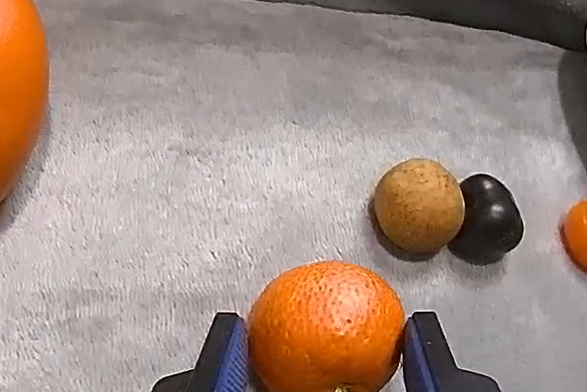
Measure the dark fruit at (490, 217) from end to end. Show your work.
Physical span ≈ 2.7 cm
Endpoints: (482, 263), (497, 179)
Span in the image = √((497 - 482)² + (263 - 179)²) = 85 px
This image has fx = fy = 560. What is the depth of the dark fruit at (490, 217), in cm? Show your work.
Distance from the camera = focal length × physical span / span in the image = 560 × 2.7 / 85 = 17.8 cm
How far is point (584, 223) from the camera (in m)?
0.19
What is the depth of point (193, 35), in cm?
19.3
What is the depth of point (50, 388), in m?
0.11
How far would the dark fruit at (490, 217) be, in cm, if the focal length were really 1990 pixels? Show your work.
Distance from the camera = focal length × physical span / span in the image = 1990 × 2.7 / 85 = 63.2 cm
